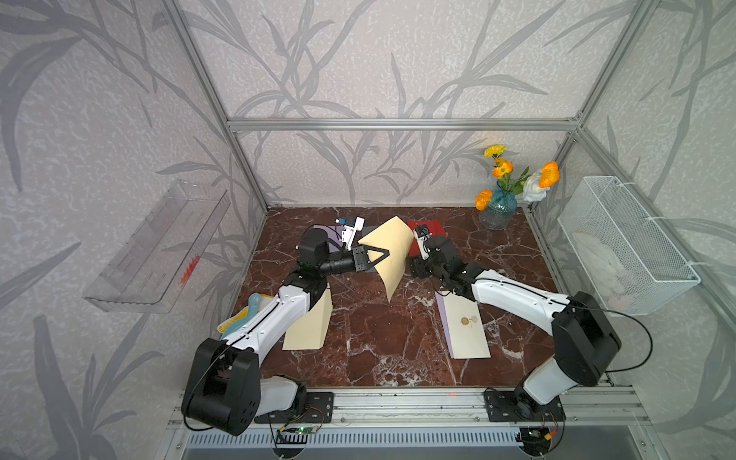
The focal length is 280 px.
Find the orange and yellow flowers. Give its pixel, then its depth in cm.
(534, 187), 82.9 cm
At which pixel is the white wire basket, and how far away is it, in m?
(632, 262), 0.633 m
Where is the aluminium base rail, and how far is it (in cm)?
(595, 407), 76.4 cm
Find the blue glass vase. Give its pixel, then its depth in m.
(500, 213), 1.075 m
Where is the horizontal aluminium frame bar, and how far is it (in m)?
(232, 124), 0.950 m
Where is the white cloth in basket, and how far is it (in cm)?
(608, 269), 77.7 cm
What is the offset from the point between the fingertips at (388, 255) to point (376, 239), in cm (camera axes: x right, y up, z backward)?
-3.1, 4.1, -0.3
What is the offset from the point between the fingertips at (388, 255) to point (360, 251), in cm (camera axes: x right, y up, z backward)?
-6.6, 1.4, 6.4
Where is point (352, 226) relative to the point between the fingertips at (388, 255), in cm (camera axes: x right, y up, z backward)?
-9.1, 7.4, 2.6
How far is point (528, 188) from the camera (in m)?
0.834
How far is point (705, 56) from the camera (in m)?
0.606
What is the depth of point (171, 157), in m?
0.747
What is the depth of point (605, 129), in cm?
87.6
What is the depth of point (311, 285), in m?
0.614
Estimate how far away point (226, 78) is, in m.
0.859
